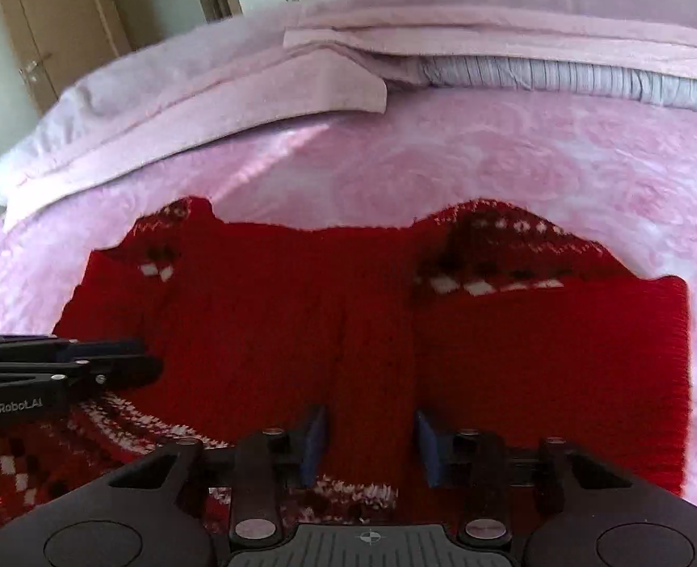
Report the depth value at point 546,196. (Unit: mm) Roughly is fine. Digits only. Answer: 237
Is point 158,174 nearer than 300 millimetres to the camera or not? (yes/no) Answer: no
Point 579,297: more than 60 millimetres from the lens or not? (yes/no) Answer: yes
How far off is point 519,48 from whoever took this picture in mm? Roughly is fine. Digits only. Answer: 352
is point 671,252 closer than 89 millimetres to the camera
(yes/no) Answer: no
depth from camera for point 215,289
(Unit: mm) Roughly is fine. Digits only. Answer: 196
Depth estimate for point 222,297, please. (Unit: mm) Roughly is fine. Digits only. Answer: 191
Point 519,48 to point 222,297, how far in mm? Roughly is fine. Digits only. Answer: 406
